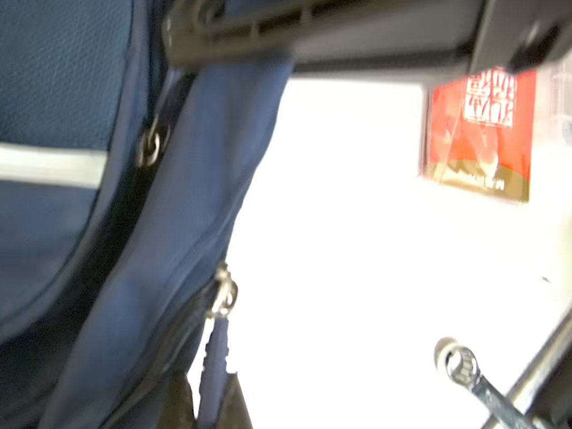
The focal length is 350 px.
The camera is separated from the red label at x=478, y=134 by 10.1 inches.
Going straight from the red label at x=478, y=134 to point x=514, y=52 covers 6.5 inches.
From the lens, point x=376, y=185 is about 9.2 inches away.
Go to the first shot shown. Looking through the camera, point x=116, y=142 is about 4.1 inches away.
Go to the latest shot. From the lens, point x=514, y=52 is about 4.0 inches away.
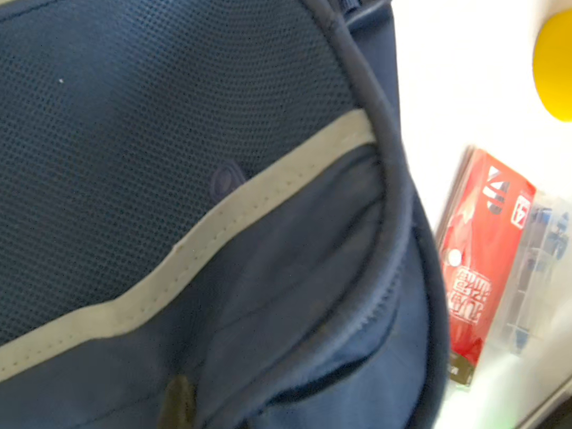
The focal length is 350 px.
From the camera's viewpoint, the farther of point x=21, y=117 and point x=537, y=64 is point x=537, y=64.
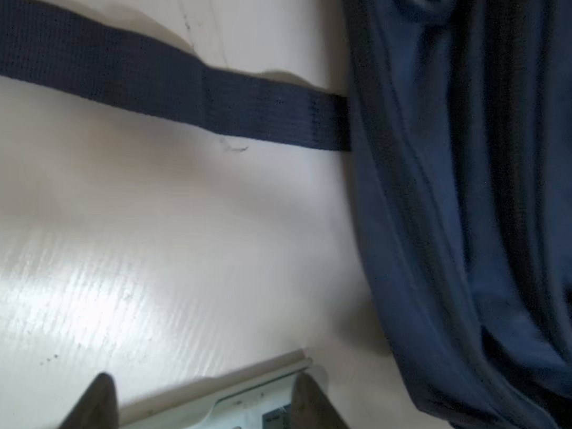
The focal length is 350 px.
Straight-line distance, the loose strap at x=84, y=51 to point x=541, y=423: 9.1 inches.
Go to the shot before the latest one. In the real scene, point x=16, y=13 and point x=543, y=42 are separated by 15.1 inches, point to point.
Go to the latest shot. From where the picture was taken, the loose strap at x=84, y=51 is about 4.2 inches away.
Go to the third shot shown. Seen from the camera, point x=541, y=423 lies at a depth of 7.2 inches.
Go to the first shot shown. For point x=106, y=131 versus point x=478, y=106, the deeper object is point x=478, y=106.
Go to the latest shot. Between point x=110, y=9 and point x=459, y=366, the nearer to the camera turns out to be point x=110, y=9.
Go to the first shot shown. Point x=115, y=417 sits 3.8 inches from the camera.
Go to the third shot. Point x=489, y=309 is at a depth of 6.9 inches.
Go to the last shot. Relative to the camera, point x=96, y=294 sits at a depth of 5.1 inches.
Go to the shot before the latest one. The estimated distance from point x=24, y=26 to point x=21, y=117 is 1.2 inches.
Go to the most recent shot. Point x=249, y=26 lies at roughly 5.4 inches from the camera.
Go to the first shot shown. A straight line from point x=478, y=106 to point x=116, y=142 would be 9.3 inches long.
